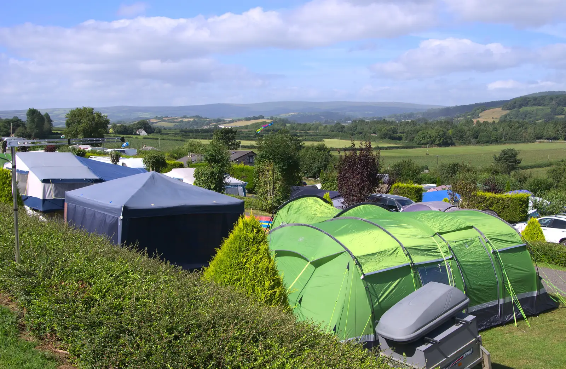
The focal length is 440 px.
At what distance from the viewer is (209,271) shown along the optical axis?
6.11 meters

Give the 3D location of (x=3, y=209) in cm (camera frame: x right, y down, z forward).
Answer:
(-584, 53, 912)

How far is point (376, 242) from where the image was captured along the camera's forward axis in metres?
7.48

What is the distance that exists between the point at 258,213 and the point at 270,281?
16.2 metres

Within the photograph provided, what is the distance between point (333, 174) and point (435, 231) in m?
22.8

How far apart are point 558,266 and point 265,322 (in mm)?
12457

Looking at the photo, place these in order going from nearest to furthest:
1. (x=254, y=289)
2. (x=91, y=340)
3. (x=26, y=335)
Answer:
(x=91, y=340) < (x=26, y=335) < (x=254, y=289)

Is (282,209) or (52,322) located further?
(282,209)

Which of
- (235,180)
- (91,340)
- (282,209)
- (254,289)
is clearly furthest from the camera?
(235,180)

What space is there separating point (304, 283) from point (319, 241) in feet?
2.54

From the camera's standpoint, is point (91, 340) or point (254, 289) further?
point (254, 289)

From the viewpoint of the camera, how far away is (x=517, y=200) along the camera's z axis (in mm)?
21969

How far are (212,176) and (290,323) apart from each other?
61.1 feet

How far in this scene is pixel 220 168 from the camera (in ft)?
76.4

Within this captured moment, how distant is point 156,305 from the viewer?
3.99 meters

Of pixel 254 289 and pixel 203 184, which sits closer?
pixel 254 289

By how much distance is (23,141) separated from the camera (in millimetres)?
6199

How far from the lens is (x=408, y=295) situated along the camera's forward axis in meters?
5.65

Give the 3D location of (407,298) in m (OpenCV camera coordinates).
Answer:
(1.58, 1.45, 5.55)

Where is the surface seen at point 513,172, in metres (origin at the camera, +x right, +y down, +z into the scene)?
(23.38, -1.26, 44.34)

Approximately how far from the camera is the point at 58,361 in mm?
4184

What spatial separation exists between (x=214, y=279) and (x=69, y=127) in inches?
2733

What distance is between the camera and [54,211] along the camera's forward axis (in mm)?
13977
